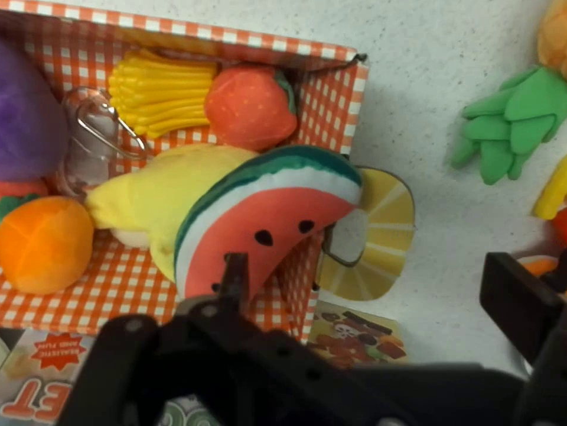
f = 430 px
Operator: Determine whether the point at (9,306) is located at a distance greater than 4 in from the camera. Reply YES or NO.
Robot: YES
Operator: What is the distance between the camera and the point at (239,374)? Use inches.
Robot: 3.7 in
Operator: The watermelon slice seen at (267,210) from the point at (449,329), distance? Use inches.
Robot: 11.7 in
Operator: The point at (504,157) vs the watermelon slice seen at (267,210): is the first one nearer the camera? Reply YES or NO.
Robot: NO
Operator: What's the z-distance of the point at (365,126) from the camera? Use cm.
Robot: 31.0 cm
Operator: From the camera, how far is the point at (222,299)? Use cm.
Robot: 12.3 cm
